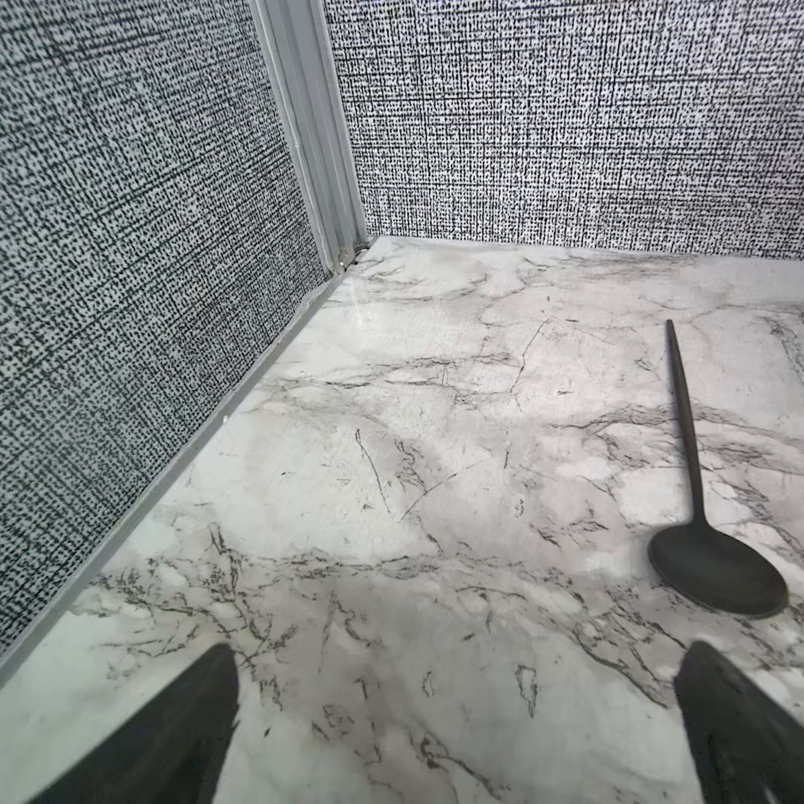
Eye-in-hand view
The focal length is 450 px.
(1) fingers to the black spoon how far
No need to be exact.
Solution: approx 133 mm
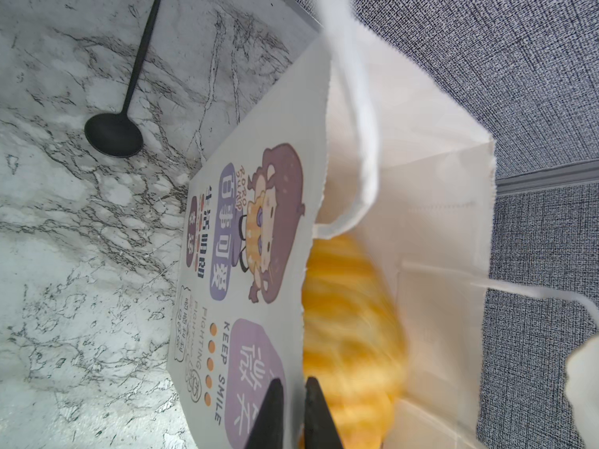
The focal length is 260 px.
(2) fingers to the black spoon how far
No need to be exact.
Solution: approx 292 mm
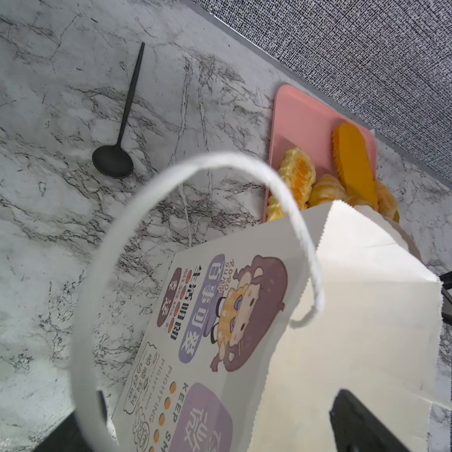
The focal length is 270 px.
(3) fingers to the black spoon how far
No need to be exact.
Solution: approx 323 mm
